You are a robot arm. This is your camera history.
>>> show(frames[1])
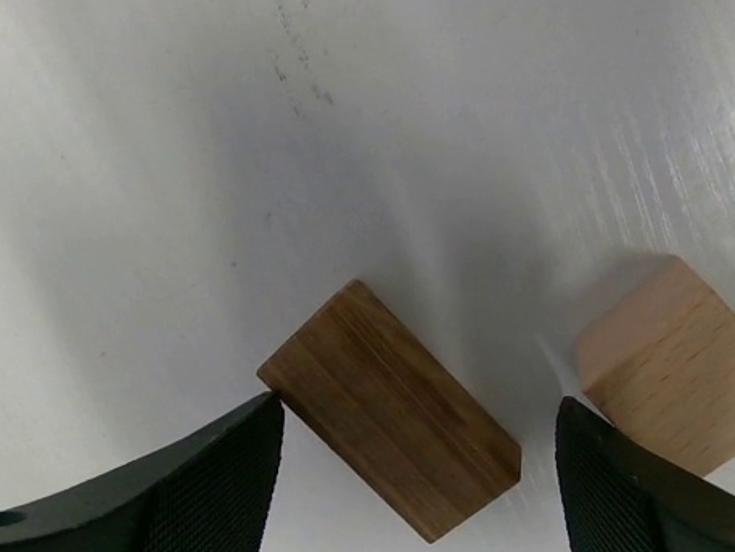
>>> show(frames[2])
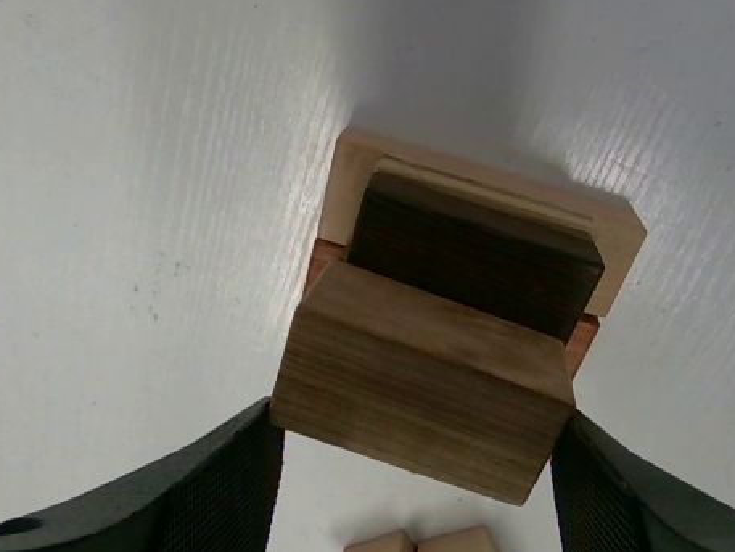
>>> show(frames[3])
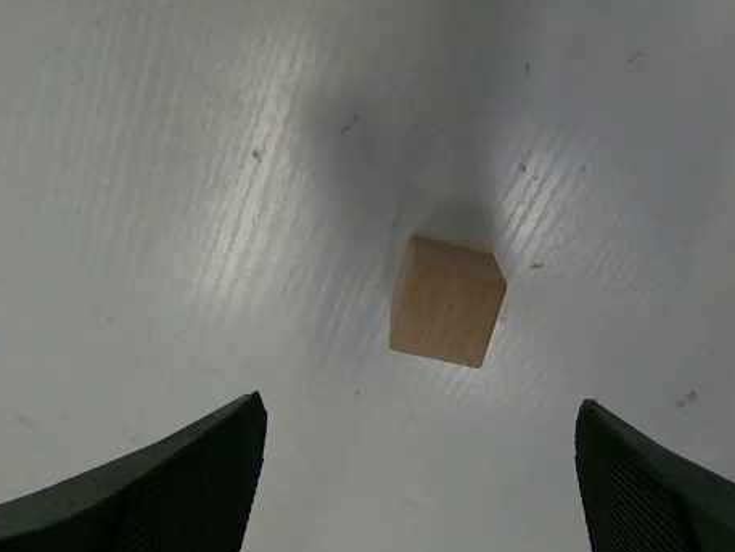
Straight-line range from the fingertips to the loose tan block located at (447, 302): 5 cm.
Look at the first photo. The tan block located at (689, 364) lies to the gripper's right.
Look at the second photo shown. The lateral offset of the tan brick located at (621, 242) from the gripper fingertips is 6 cm right.
